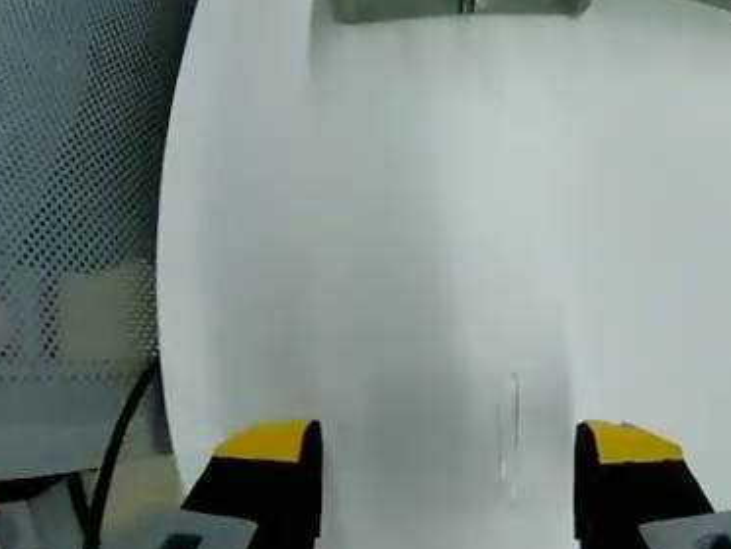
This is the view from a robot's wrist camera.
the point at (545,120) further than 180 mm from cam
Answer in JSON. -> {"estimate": false}
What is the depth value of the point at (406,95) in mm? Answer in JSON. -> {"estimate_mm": 147}
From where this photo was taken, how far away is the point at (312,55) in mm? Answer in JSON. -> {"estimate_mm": 157}
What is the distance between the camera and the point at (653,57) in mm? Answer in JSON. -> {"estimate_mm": 131}
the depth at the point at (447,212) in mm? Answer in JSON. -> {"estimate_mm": 139}
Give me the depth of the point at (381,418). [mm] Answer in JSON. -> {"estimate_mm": 136}
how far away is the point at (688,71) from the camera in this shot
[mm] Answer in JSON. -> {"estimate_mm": 127}
